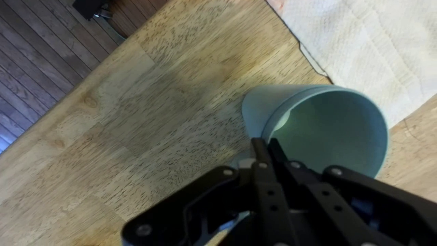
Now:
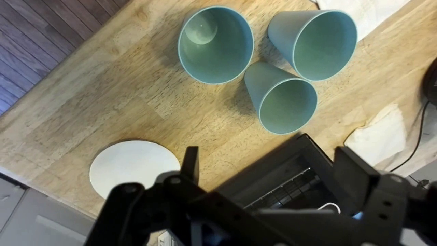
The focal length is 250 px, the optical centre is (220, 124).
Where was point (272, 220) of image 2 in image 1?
on the gripper
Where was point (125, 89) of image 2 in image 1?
[75, 187]
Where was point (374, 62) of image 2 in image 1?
[425, 148]
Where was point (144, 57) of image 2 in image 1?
[97, 149]
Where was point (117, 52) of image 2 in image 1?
[62, 144]
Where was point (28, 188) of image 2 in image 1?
out of view
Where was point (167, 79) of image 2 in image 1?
[128, 174]
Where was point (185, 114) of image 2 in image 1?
hidden
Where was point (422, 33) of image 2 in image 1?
out of view
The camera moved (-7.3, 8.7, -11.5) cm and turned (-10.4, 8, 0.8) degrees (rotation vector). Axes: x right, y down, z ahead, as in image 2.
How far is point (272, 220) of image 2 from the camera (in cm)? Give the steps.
In image 1: it moves with the camera, so can't triangulate
Depth ≈ 9.2 cm
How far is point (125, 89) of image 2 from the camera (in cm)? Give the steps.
In image 1: (75, 187)
Lens distortion: small
With the camera's turn undone = (75, 187) rotated by (10.4, -8, -0.8) degrees = (30, 146)
Parallax in x = 30 - 125 = -95 px
Pixels from centre = 30 - 220 = -190 px
Depth = (focal length * move right - pixels from centre * move ahead) / parallax = (250 * (-7.3) - (-190) * (-11.5)) / (-95) = (-1825 - 2185) / (-95) = -4010 / (-95) = 42.2 cm
